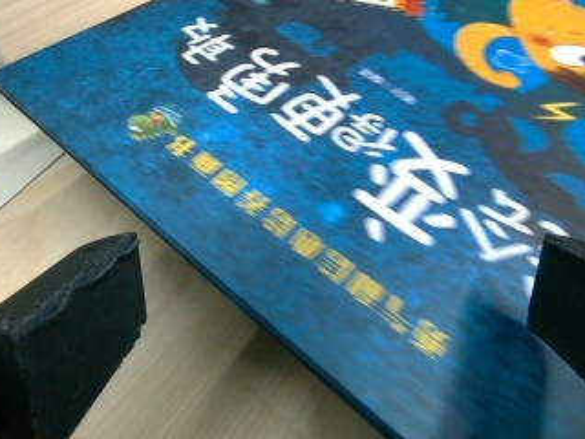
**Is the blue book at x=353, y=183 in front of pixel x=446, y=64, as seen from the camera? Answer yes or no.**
yes

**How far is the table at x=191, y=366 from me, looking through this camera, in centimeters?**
Estimated at 12.8 centimeters.

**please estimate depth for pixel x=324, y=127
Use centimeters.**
Roughly 13.0 centimeters from the viewpoint.

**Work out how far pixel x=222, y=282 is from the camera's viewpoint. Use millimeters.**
About 90 millimeters.

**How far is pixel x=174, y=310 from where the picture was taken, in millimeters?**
The depth is 137 millimeters.

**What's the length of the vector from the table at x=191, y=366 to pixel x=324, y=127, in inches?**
3.5 inches or so.

